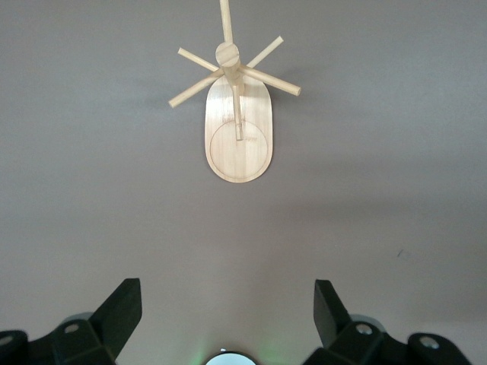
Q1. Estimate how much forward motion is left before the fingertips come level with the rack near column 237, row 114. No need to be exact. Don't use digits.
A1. Thirty-two centimetres.

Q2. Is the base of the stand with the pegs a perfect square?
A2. No, it is elongated with rounded ends.

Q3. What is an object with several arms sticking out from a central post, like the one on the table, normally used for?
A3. It is normally used as a stand for hanging things such as mugs.

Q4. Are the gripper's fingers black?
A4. Yes, they are black.

